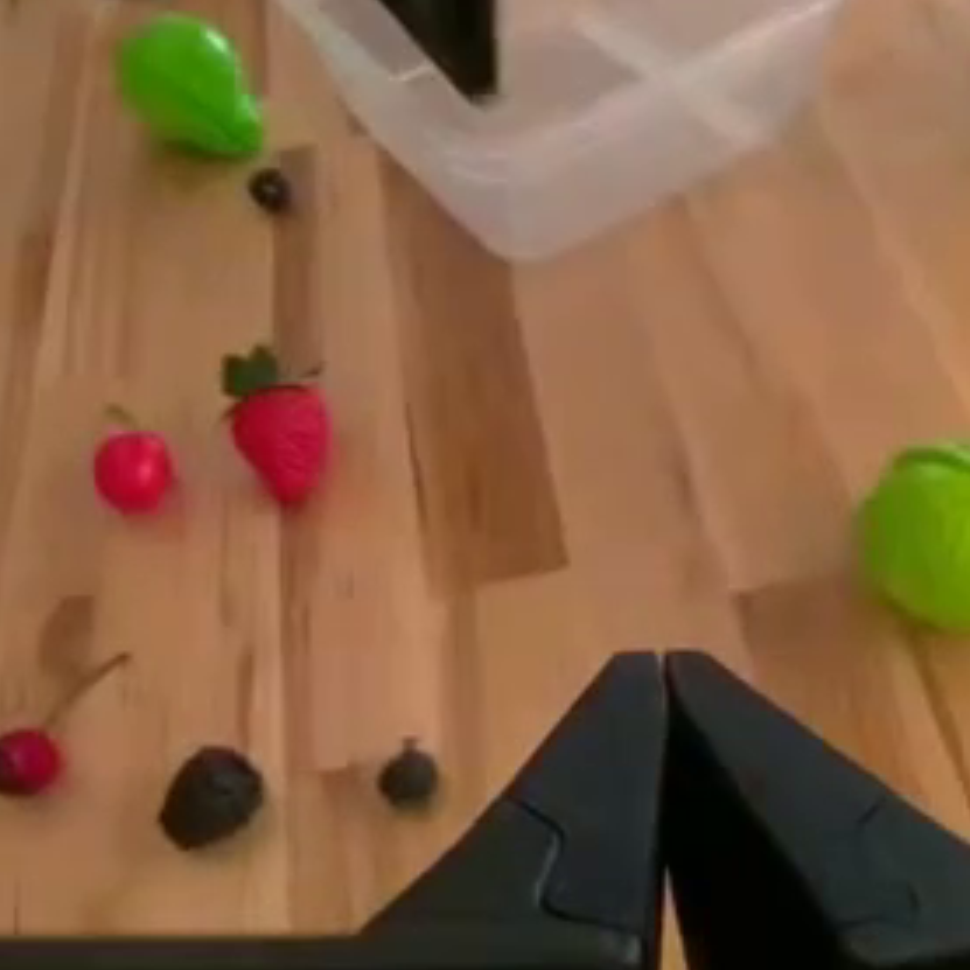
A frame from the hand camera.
[request] Would rotating the camera to the right push the green ball further from the centre of view?
[reply] no
[request] Of left or right, which half of the picture lacks the green pear?
[reply] right
[request] After swapping the green pear with the green ball, is the green pear on the left or right side of the green ball, as seen by the camera?
[reply] right
[request] Suppose the green ball were placed in the green pear's spot. Would it appear smaller in the camera image than it does now?
[reply] yes
